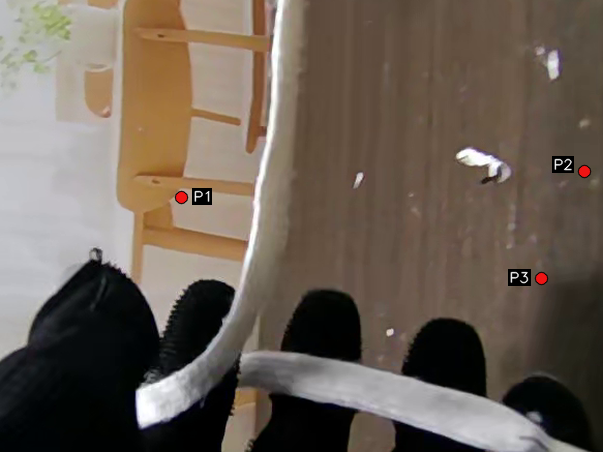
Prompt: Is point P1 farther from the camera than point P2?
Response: yes

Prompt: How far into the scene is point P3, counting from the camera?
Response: 147 mm

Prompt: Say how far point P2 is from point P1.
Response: 329 mm

